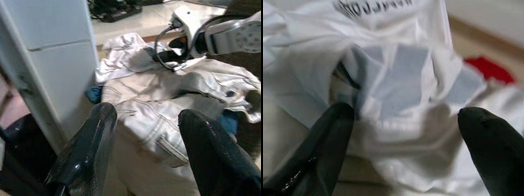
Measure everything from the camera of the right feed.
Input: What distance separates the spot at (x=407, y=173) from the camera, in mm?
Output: Roughly 105 millimetres from the viewpoint.
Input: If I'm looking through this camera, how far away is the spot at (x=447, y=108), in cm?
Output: Roughly 11.2 centimetres.
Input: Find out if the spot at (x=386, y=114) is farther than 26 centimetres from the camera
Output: no
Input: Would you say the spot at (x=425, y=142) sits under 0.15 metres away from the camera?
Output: yes
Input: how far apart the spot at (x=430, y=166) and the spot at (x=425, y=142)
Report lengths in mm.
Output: Looks like 16 millimetres.
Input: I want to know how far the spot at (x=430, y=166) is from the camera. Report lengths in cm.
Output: Roughly 10.7 centimetres.
